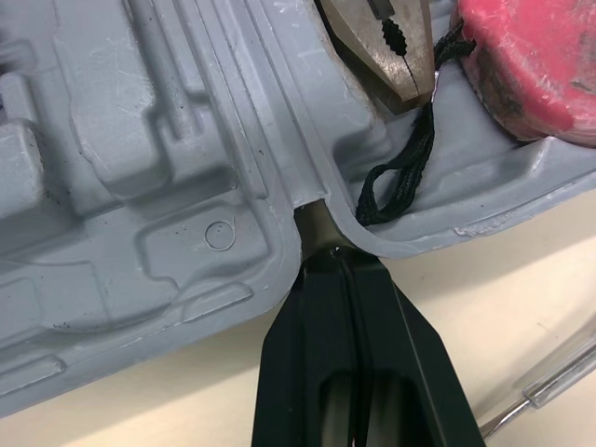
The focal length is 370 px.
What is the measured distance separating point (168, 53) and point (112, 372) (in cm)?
8.4

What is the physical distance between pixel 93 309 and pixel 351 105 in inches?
3.40

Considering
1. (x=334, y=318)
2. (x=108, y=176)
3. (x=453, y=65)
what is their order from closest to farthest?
1. (x=334, y=318)
2. (x=108, y=176)
3. (x=453, y=65)

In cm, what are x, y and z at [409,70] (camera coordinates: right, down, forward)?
(2.9, -4.0, 9.4)

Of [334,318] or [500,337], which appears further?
[500,337]

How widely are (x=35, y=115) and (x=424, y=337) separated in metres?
0.110

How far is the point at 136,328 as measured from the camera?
9.0 centimetres

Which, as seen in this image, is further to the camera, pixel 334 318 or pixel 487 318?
pixel 487 318

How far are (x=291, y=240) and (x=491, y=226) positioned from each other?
4.6 cm

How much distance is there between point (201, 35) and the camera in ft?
0.308

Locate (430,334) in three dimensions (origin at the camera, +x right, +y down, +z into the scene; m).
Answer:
(0.024, 0.020, 0.065)

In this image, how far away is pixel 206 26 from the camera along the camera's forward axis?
0.309 ft

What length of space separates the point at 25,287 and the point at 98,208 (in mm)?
30

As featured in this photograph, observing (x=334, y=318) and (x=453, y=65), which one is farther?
(x=453, y=65)

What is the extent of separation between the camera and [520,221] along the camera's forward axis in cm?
8.3

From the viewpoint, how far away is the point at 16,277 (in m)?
0.099

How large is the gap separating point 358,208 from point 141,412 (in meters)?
0.090

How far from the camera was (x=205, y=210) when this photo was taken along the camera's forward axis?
0.101 m

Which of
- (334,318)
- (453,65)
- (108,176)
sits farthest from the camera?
(453,65)

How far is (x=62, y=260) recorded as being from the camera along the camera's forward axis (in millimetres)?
99

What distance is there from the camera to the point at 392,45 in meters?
0.095

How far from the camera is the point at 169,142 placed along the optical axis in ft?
0.302

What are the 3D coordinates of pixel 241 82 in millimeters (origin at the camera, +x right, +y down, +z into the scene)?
(-15, -36, 91)
